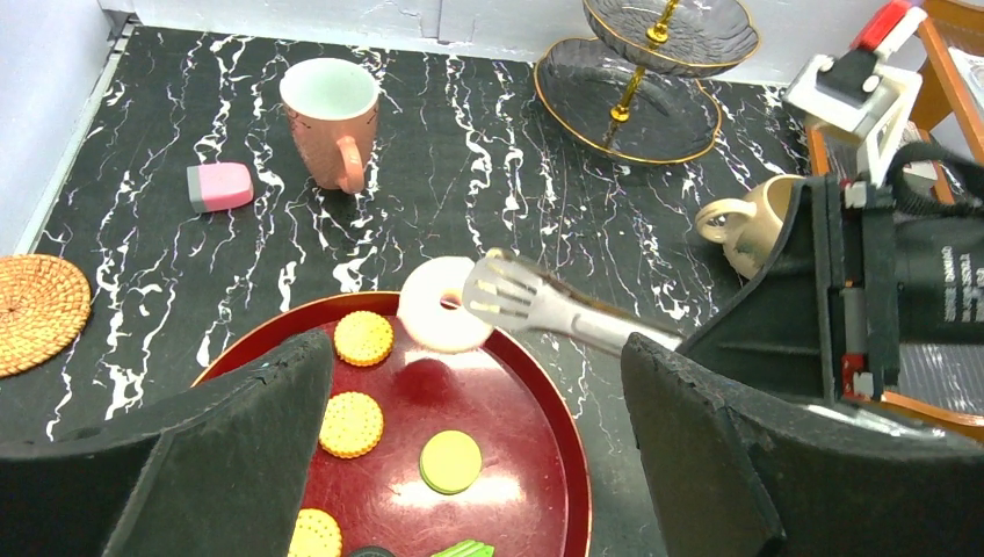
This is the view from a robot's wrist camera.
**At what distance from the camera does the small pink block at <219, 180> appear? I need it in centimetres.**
45.6 centimetres.

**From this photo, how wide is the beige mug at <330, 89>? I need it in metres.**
0.072 metres.

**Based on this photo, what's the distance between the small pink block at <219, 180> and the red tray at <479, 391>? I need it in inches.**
12.0 inches.

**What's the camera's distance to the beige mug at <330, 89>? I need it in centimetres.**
44.1 centimetres.

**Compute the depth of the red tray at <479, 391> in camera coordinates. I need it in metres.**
0.410 metres.

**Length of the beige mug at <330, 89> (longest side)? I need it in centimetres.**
11.5 centimetres.

